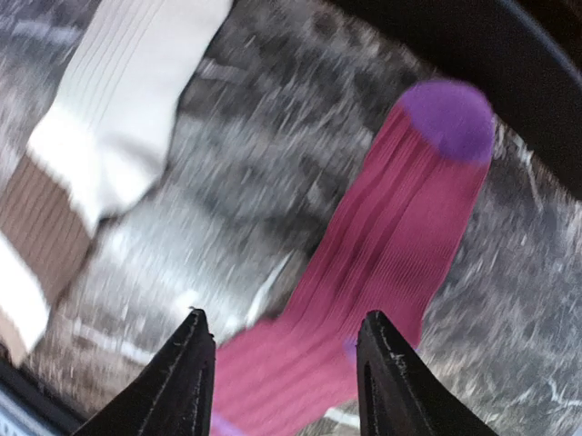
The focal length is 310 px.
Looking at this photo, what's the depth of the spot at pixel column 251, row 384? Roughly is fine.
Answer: Its depth is about 162 millimeters.
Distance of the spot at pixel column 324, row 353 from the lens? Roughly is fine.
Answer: The camera is 160 millimeters from the spot at pixel column 324, row 353.
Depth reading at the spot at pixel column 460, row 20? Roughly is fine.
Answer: Approximately 106 millimeters.
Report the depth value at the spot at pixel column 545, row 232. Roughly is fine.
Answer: It's roughly 174 millimeters from the lens.
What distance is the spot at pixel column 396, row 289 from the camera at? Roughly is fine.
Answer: About 162 millimeters from the camera.
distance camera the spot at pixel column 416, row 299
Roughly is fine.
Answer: I'd estimate 164 millimeters.
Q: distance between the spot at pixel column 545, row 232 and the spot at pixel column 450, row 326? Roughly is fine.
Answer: My estimate is 104 millimeters.
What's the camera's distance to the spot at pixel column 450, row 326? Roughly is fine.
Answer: Looks like 174 millimeters.
